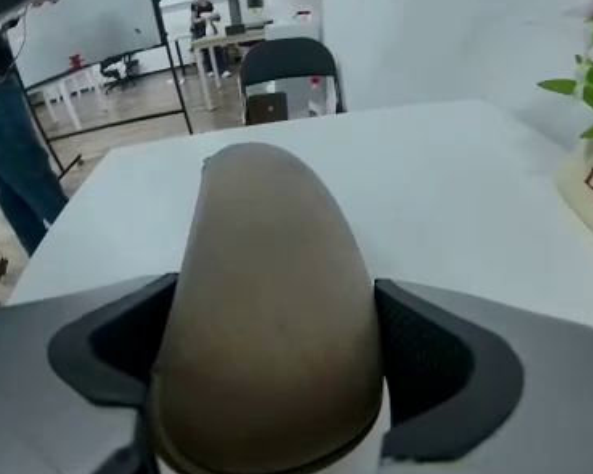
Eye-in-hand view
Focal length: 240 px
The estimated depth of the point at 425,246 from the camera is 0.16 m.
The depth of the point at 111,93 exceeds that of the point at 352,108 by 2.17 m.
The distance from the point at 425,246 to the point at 325,143 is 0.14 m.
The point at 325,143 lies at roughly 0.24 m from the camera.
